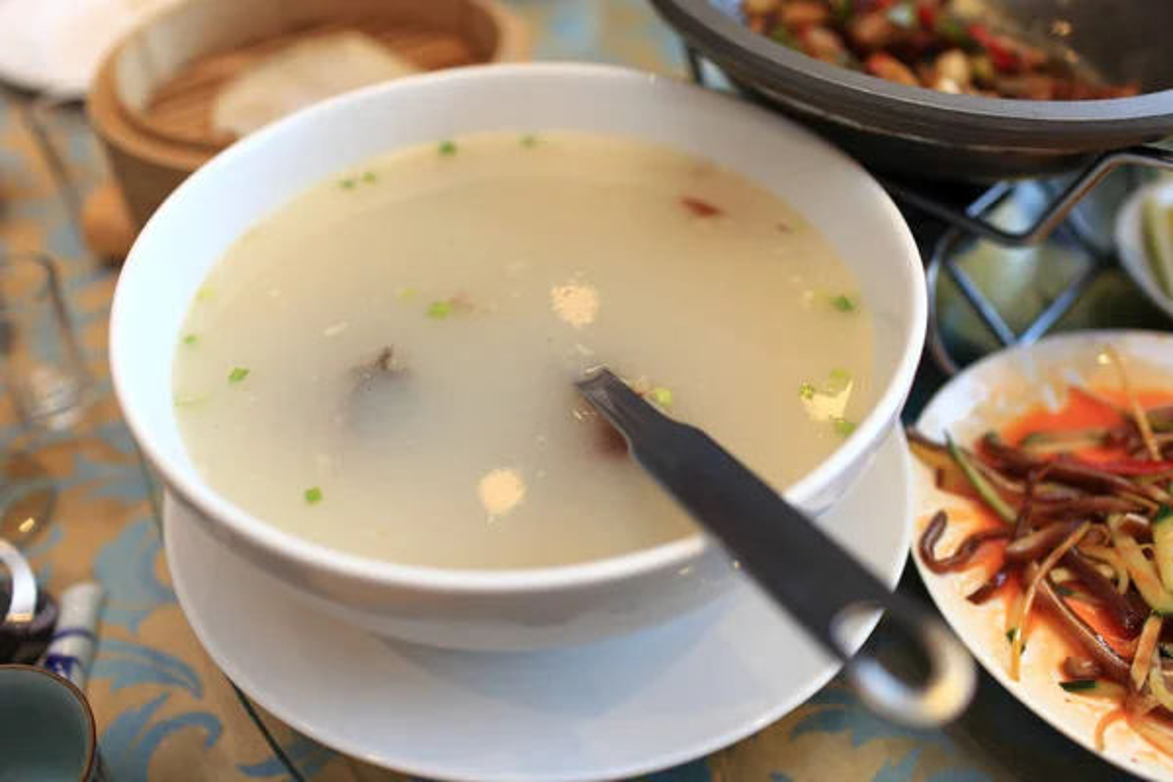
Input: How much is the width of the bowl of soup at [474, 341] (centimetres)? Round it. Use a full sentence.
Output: For the bowl of soup at [474, 341], the width is 22 centimetres.
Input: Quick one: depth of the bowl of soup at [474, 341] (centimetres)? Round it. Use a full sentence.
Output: The bowl of soup at [474, 341] appears at a camera distance of 40 centimetres.
